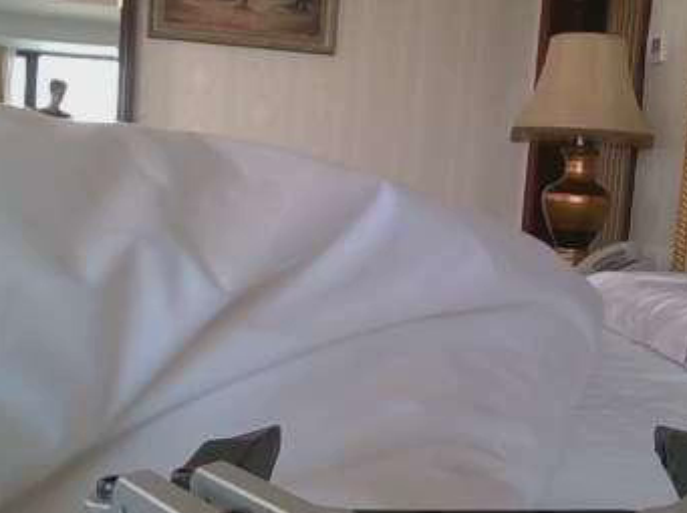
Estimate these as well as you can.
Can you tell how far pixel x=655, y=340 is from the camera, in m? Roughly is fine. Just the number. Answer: 1.31
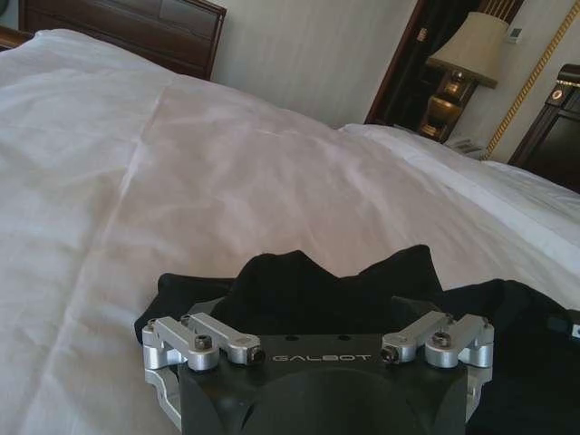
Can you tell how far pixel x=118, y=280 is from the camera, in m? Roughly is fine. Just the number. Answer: 0.24
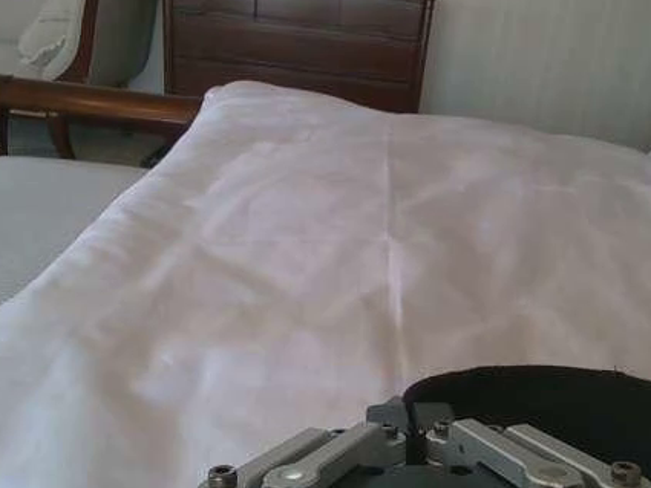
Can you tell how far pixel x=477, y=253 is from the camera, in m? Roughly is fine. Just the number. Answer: 0.58
